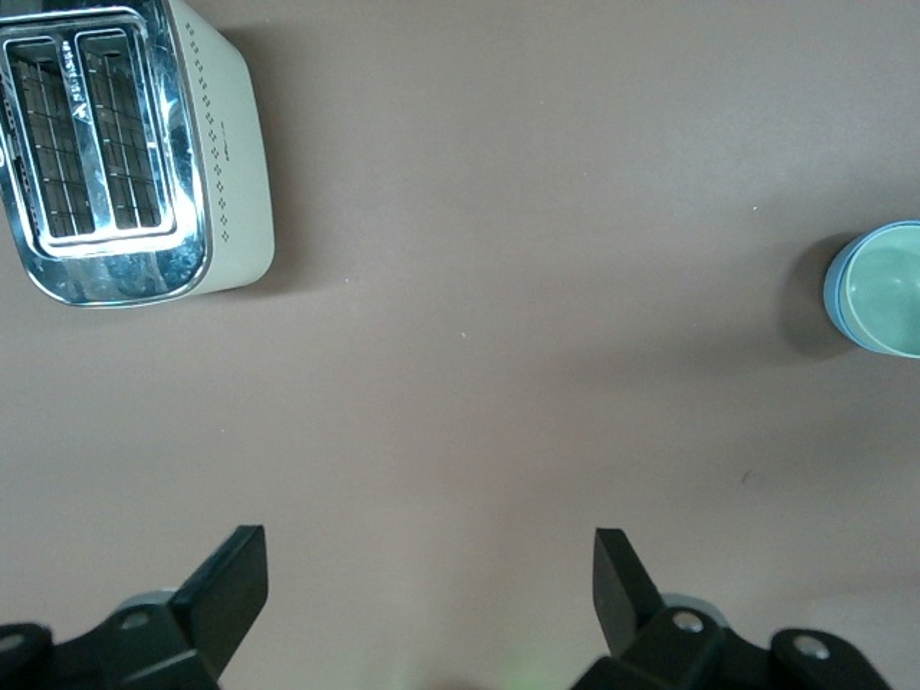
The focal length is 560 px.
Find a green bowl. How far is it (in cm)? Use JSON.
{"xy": [889, 296], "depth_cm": 59.1}
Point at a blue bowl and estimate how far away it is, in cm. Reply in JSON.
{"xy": [834, 282], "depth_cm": 56.8}
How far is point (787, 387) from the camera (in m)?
0.627
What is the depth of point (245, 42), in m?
0.562
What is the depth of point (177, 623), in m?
0.112
